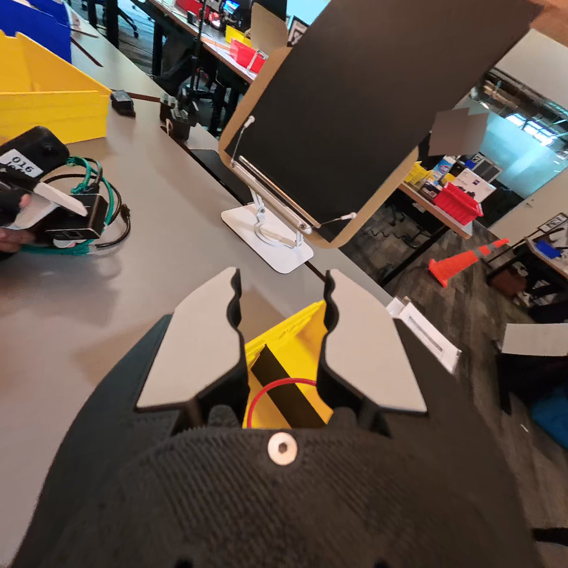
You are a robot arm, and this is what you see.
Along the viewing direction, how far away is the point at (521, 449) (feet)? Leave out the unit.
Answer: 5.3
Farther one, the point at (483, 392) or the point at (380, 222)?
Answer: point at (380, 222)
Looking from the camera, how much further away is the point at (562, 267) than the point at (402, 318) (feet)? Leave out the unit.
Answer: 7.9
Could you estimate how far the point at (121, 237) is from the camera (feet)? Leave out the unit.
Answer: 1.4
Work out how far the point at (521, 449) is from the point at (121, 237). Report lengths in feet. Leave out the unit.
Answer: 8.3
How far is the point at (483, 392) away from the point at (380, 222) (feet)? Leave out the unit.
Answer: 7.0
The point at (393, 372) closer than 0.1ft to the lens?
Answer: No
